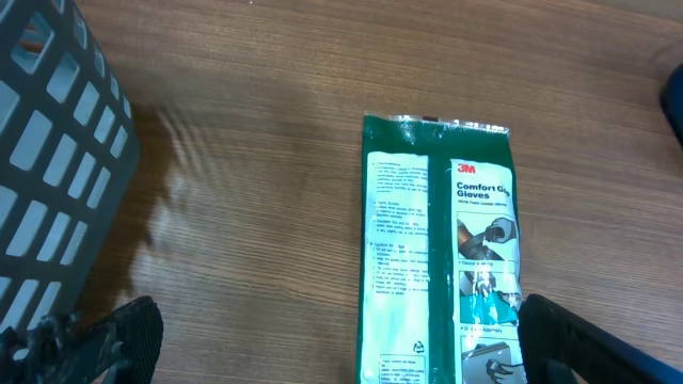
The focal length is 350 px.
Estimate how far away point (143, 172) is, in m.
0.28
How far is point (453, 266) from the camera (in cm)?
26.5
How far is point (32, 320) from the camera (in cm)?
18.6
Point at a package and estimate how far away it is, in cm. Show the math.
Position in the image: (440, 260)
Opposite edges: (362, 249), (518, 249)
Size in the image = 518 - 362 = 156 px
Physical size ≈ 12.4 cm
Distance from the camera = focal length × physical size / size in the image = 350 × 12.4 / 156 = 27.8 cm
